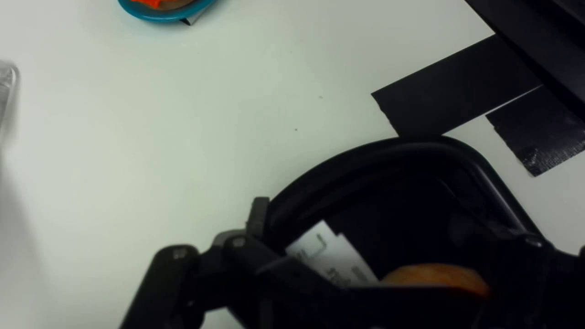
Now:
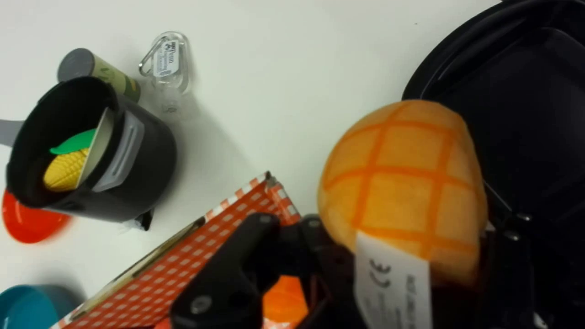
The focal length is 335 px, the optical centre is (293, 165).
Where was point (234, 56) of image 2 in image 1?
[67, 114]
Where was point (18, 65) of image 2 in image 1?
out of view
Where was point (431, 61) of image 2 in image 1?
[285, 198]
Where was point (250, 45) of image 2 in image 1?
[92, 104]
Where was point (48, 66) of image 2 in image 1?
out of view
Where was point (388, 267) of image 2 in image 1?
moved
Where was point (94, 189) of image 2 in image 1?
out of view
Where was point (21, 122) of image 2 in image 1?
out of view
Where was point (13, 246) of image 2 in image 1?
out of view
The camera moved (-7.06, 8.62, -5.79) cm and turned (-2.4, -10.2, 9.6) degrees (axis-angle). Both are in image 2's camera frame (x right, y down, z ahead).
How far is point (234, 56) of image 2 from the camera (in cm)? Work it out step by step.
In image 1: (67, 114)
Lens distortion: small
Without the rotation = (67, 114) rotated by (2.4, 10.2, -9.6) degrees = (138, 136)
Parallax in x = 138 - 234 = -96 px
Pixels from centre = 138 - 293 = -155 px
Depth = (focal length · move right - pixels from centre · move ahead) / parallax = (335 · (-7.06) - (-155) · (-5.79)) / (-96) = (-2365.1 - 897.45) / (-96) = -3262.55 / (-96) = 34.0 cm
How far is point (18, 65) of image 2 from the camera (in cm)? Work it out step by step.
In image 1: out of view, so can't triangulate
Depth by eye ≈ 45.2 cm
